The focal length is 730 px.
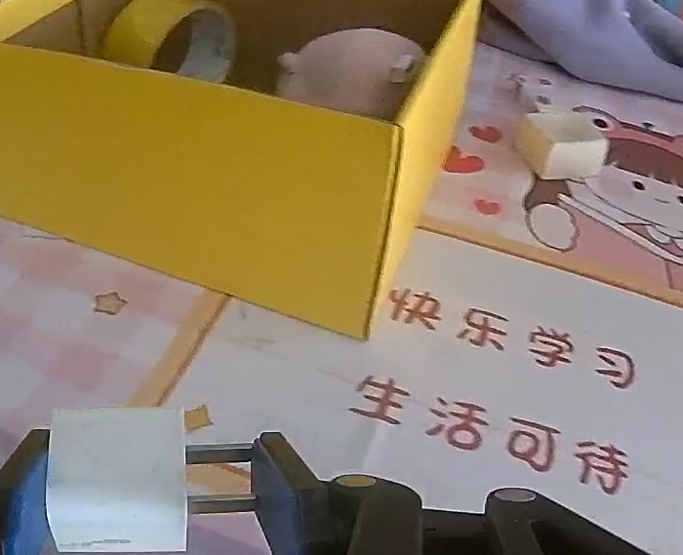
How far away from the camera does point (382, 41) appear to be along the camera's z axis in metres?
0.415

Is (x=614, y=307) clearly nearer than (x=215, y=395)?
No

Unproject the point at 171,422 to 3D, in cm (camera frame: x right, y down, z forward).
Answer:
(-3.1, 2.7, 13.1)

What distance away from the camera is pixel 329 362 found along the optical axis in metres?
0.336

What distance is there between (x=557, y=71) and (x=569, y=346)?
1.071ft

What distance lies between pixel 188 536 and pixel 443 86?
0.244m

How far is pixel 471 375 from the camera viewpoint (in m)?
0.341

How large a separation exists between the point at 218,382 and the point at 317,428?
50 millimetres

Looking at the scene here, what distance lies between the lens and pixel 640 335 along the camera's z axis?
37.6 centimetres

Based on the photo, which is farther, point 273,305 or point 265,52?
point 265,52

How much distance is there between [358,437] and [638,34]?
46.4 cm

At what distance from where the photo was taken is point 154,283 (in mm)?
360

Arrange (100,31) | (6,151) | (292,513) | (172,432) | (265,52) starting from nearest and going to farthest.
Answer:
(292,513) < (172,432) < (6,151) < (100,31) < (265,52)

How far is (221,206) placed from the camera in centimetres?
32.3

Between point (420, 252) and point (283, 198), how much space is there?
11.9cm

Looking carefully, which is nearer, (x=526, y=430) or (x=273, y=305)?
(x=526, y=430)

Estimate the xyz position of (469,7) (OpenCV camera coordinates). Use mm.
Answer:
(80, -152, 395)

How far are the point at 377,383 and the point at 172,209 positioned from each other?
0.125m

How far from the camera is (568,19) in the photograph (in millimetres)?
570

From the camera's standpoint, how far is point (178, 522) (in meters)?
0.121

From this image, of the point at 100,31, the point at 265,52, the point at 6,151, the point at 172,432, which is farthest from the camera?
the point at 265,52

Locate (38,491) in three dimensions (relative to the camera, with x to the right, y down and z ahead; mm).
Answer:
(-48, 35, 107)

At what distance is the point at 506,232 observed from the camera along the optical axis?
0.426 meters
